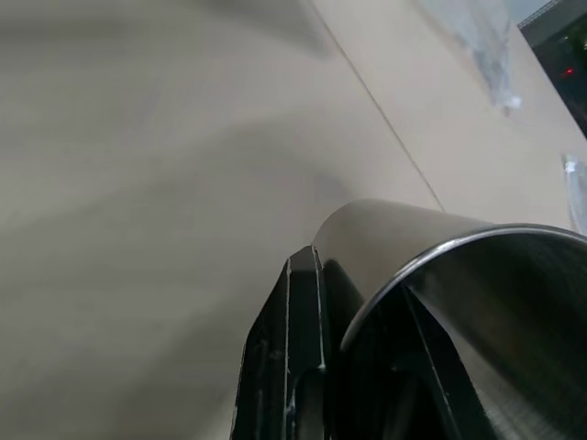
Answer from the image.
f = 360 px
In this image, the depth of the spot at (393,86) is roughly 26.7 centimeters.
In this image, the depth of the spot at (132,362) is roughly 10.2 centimeters.
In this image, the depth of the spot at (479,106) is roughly 35.7 centimeters.
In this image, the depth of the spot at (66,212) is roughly 10.8 centimeters.
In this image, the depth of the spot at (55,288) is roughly 9.9 centimeters.
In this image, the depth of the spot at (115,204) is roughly 11.7 centimeters.
